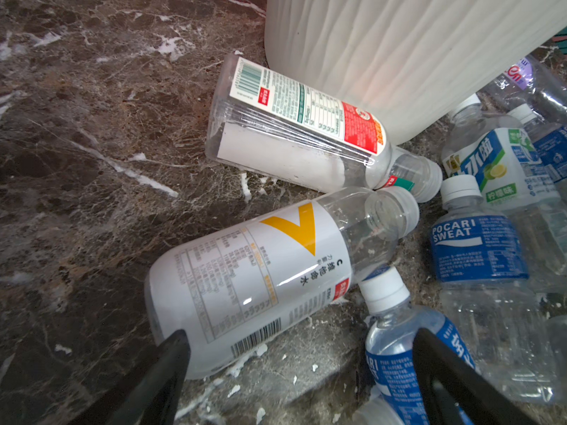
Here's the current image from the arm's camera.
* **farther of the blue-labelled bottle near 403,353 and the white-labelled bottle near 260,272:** The blue-labelled bottle.
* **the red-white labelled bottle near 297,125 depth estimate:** 15.5 cm.
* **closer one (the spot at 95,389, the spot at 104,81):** The spot at 95,389.
